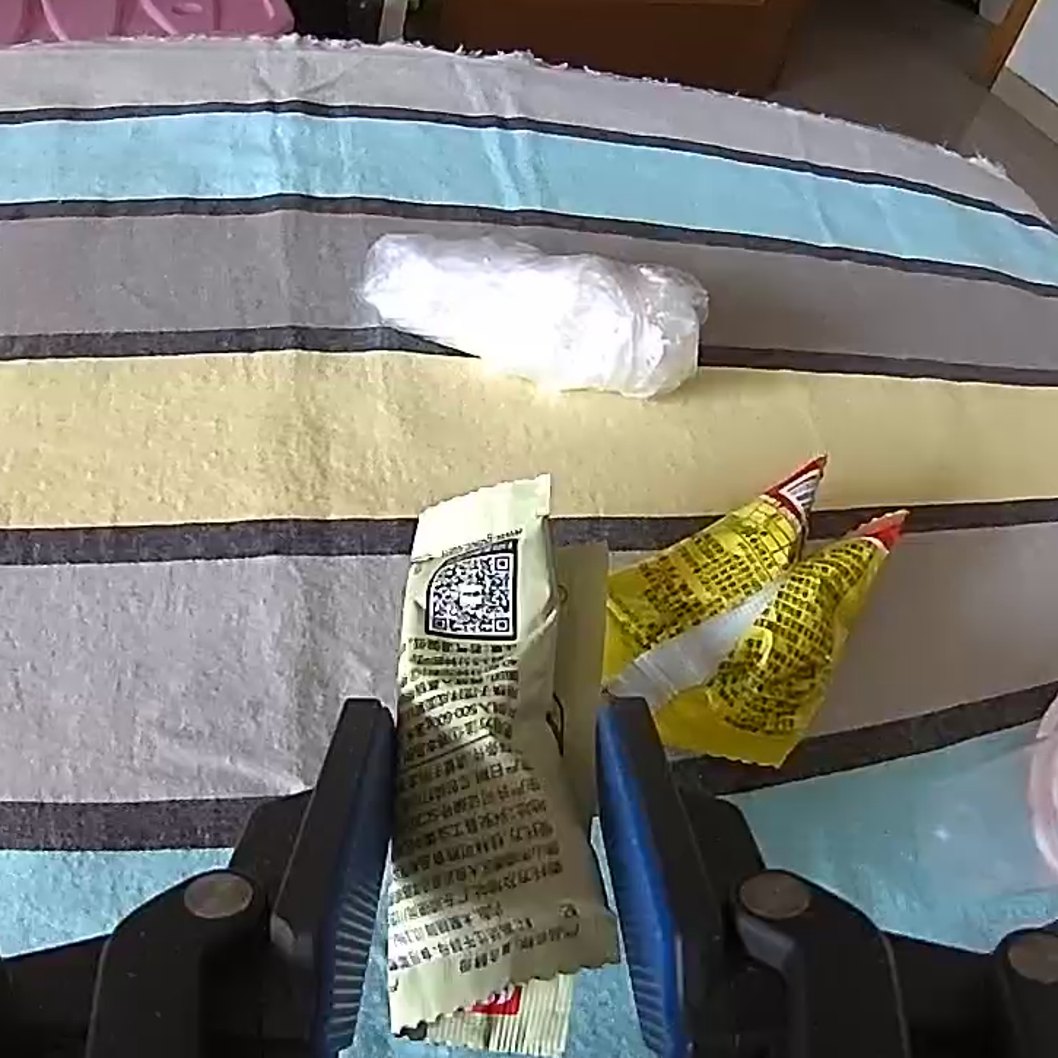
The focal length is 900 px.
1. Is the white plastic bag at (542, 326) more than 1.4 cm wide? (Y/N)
Y
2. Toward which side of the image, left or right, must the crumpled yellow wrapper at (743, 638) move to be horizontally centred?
left
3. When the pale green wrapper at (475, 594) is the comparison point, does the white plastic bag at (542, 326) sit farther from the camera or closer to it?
farther
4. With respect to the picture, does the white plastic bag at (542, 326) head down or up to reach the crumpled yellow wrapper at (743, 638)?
down
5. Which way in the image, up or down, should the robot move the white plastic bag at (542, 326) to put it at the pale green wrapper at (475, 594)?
down
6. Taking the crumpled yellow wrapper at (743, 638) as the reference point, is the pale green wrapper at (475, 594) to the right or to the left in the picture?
left
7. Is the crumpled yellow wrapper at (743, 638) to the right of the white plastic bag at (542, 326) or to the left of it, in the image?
right
